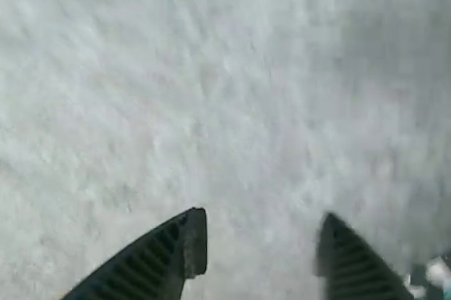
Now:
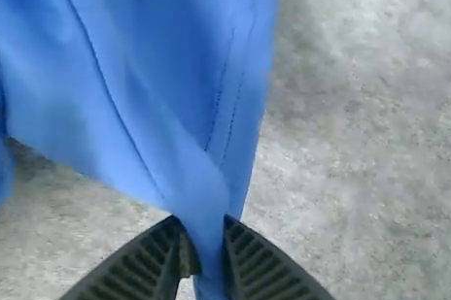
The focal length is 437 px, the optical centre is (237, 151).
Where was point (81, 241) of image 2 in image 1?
[133, 74]
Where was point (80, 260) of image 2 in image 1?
[133, 99]
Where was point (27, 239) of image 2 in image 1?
[69, 69]
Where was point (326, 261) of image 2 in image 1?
[437, 115]
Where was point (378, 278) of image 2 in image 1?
out of view
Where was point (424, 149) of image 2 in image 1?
out of view
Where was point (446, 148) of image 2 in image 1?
out of view
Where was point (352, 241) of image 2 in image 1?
out of view
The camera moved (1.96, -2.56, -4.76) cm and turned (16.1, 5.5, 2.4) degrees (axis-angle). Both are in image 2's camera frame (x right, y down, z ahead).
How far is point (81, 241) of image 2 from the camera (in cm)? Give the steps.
Same point in image 1: (133, 74)
Lens distortion: small
With the camera's turn undone = (133, 74) rotated by (-16.1, -5.5, -2.4) degrees = (88, 203)
Shift in y = 203 − 241 = -38 px
Pixels from centre = 203 − 151 = 52 px
Depth = (focal length × move down − pixels from centre × move ahead) / shift = (437 × (-2.56) − 52 × (-4.76)) / (-38) = (-1118.72 − (-247.52)) / (-38) = -871.2 / (-38) = 22.9 cm
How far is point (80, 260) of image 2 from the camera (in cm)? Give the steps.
Same point in image 1: (133, 99)
Lens distortion: small
With the camera's turn undone = (133, 99) rotated by (-16.1, -5.5, -2.4) degrees = (87, 229)
Shift in y = 229 − 260 = -31 px
Pixels from centre = 229 − 151 = 78 px
Depth = (focal length × move down − pixels from centre × move ahead) / shift = (437 × (-2.56) − 78 × (-4.76)) / (-31) = (-1118.72 − (-371.28)) / (-31) = -747.44 / (-31) = 24.1 cm
